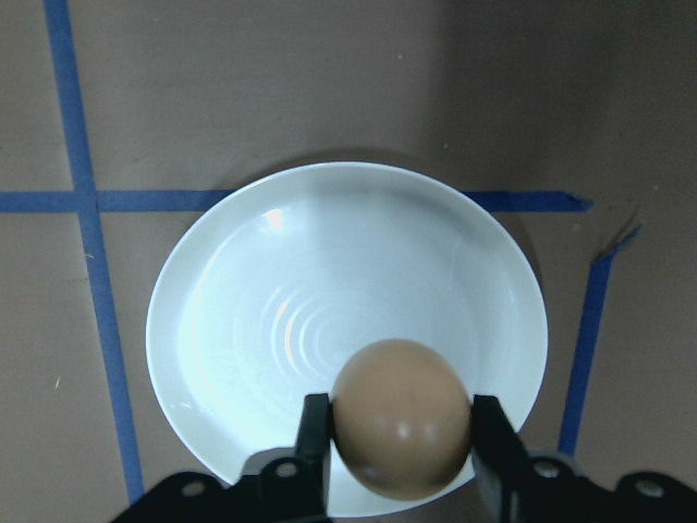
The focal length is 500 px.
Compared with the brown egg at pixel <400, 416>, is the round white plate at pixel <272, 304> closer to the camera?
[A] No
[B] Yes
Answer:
[A] No
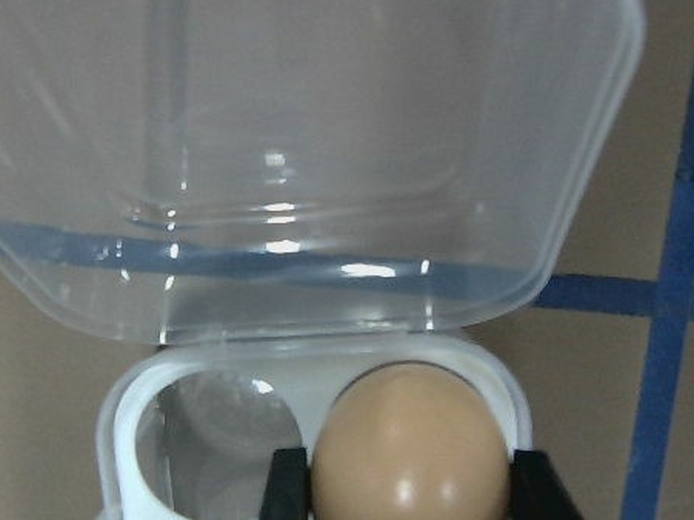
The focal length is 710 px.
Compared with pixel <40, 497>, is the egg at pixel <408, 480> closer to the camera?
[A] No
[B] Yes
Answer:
[B] Yes
